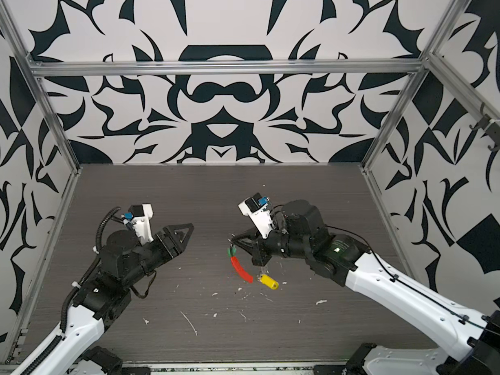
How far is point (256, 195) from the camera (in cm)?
65.3
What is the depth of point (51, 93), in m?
1.019
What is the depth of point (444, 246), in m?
0.872
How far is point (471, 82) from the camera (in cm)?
79.2
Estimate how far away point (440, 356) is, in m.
0.504
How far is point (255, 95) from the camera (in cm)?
105.2
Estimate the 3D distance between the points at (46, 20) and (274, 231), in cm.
84.1
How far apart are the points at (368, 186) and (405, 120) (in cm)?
27.2
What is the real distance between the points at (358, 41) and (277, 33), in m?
0.247
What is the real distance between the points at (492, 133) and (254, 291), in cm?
69.1
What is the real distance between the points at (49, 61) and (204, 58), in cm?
47.4
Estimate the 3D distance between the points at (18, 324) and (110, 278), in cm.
52.8
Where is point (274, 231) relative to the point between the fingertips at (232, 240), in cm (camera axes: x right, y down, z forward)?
8.2, -3.0, -8.0
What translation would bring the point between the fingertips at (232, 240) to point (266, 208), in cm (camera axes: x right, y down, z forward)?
6.5, -7.8, -8.0
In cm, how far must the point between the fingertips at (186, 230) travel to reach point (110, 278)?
22.3
